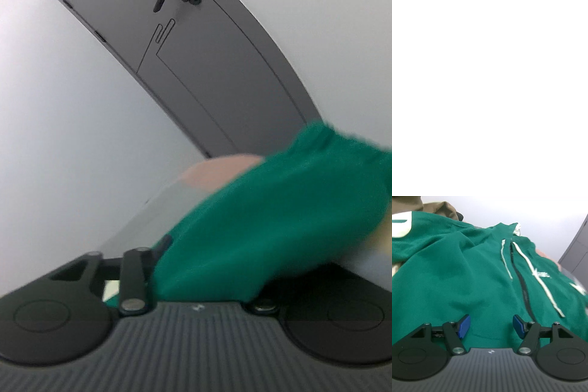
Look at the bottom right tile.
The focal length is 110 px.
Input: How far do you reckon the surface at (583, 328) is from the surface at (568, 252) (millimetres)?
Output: 1708 millimetres
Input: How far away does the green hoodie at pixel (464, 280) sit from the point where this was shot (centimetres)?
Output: 20.7 centimetres
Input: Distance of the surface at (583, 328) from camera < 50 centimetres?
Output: yes
